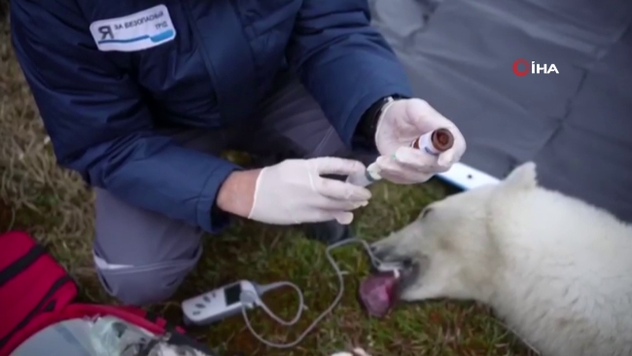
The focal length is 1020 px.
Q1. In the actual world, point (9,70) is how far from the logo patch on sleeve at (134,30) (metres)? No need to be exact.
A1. 0.8 m

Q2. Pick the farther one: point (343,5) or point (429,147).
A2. point (343,5)

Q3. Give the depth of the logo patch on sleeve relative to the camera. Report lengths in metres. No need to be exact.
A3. 1.5 m

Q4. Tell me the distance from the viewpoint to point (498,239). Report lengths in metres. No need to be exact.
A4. 1.8 m

